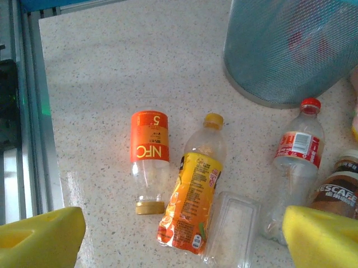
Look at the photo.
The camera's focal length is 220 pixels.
If you want to line up with the yellow-capped bottle seen at (196, 193), is it a left or a right move?
A. right B. left
A.
My fingers vs the red-capped bottle seen at (296, 159): how far apart, left to right?
A. 6 inches right B. 6 inches left
A.
Is the orange NFC bottle seen at (150, 159) at a distance of less than 5.6 inches from the tips of the gripper fingers?
A. No B. Yes
A.
After going 3 inches forward, am I still short of the yellow-capped bottle seen at (196, 193)?
A. Yes B. No
A.
